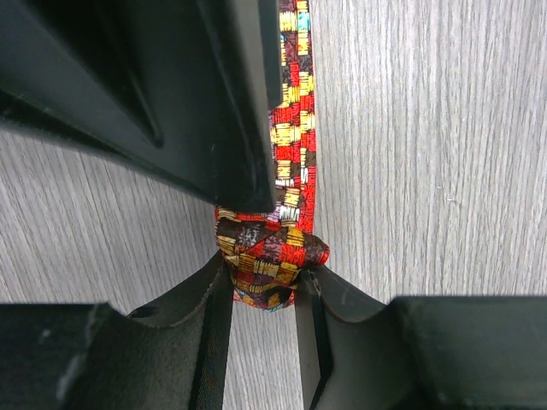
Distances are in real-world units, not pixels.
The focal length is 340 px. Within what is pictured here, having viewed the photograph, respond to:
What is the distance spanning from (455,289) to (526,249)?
37 millimetres

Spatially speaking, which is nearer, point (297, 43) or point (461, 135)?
point (297, 43)

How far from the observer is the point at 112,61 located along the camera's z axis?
5.2cm

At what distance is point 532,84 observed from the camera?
13.3cm

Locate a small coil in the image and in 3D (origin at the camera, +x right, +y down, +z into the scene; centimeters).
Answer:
(267,256), at (-0.2, 1.6, 10.7)

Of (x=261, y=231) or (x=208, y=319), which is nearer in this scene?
(x=208, y=319)

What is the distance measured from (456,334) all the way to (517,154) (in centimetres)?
14.4

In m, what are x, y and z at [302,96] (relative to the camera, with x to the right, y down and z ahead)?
(0.009, -0.037, 0.112)

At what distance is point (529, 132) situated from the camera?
0.456 ft

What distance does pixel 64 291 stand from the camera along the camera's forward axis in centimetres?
15.9

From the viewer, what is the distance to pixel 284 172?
113mm

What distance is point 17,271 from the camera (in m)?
0.15

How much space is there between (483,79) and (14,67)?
5.91 inches

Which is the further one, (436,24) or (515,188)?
(515,188)

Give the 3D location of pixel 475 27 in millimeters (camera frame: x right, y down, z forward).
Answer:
(77, -68, 126)

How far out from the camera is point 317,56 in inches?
5.06

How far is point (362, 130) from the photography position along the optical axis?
0.451 feet
